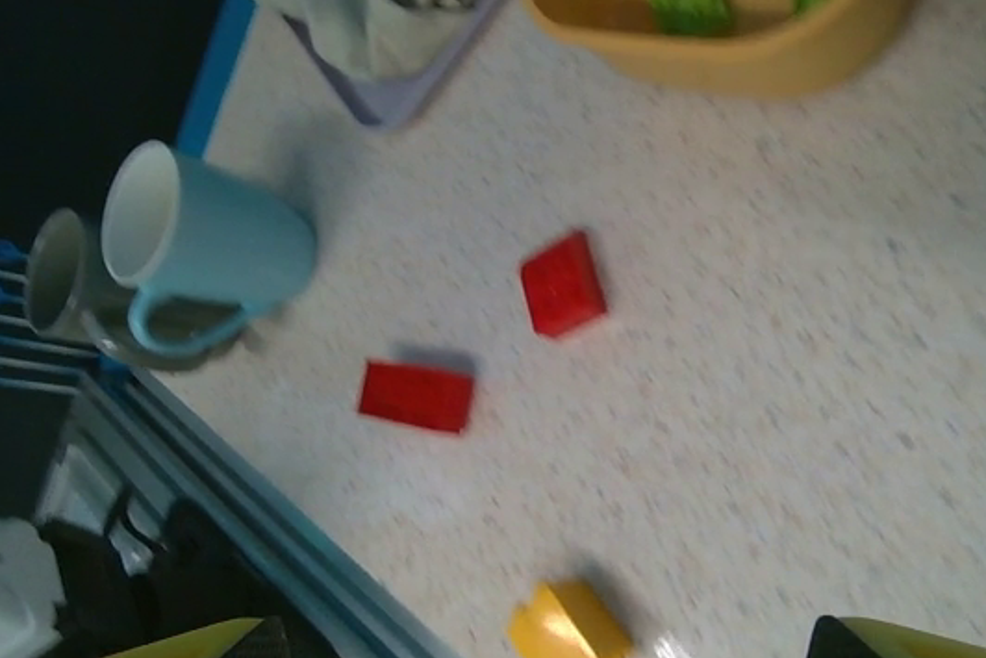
After rotating the frame by 180°, which direction from the yellow lego near x=566, y=638, right or left, would you look to find the light-blue mug near x=210, y=241?
Answer: right
If the robot visits the yellow lego near x=566, y=638 first and then the light-blue mug near x=210, y=241, which way does it travel between them, right or left?
Answer: left
